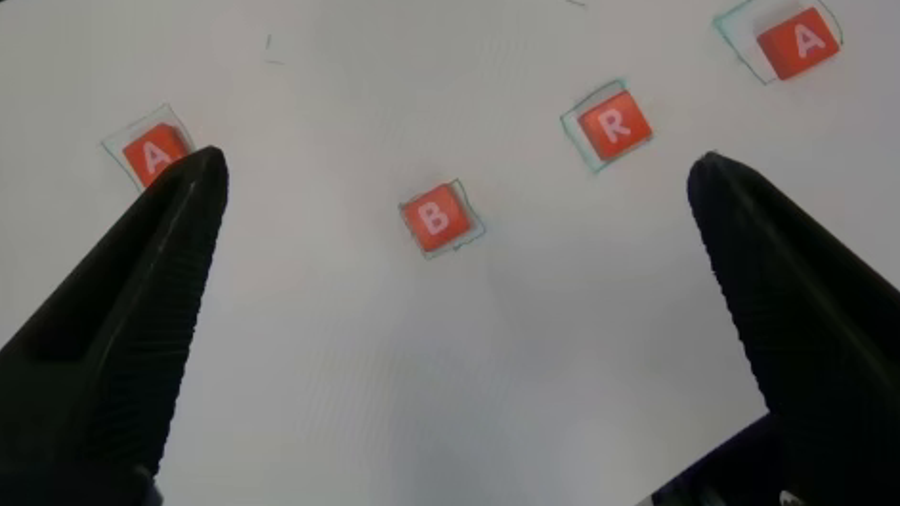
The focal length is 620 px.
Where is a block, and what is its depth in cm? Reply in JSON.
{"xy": [795, 42], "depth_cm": 34.5}
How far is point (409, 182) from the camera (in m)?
0.369
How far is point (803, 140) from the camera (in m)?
0.356
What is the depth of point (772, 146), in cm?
35.6
